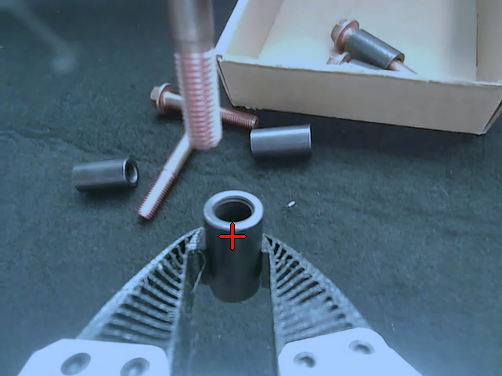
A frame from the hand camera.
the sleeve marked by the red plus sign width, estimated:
2 cm
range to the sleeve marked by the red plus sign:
11 cm
